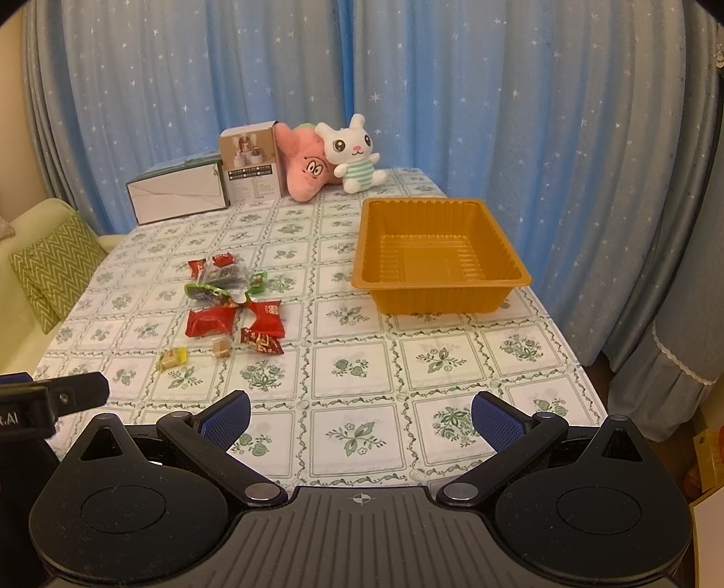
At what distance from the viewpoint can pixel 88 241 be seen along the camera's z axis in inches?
42.73

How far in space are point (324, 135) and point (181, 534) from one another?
0.801 m

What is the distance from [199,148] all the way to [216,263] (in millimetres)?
721

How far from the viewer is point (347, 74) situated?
76.4cm

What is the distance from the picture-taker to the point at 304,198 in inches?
28.40

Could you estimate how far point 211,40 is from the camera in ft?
2.462

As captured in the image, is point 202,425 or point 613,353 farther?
point 613,353

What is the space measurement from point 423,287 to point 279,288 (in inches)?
8.79

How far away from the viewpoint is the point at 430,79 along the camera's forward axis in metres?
0.779

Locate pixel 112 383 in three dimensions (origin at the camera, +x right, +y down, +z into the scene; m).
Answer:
(-0.328, 0.092, 0.354)

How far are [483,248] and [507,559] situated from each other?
51.2cm

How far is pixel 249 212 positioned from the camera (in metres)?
0.721

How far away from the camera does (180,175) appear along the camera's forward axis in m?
0.686

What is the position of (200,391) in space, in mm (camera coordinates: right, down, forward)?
(-183, 88, 349)

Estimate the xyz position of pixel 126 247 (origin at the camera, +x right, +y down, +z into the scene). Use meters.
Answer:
(-0.556, -0.157, 0.653)

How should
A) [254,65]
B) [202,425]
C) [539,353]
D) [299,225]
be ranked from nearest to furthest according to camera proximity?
1. [202,425]
2. [539,353]
3. [299,225]
4. [254,65]

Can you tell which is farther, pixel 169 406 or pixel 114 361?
pixel 114 361

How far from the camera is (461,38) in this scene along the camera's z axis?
0.678m

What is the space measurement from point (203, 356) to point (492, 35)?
1022 millimetres

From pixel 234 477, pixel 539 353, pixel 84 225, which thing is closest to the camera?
pixel 234 477

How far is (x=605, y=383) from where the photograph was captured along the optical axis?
1.164 m

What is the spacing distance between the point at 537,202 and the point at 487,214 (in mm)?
602

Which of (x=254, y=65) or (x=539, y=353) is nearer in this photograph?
(x=539, y=353)
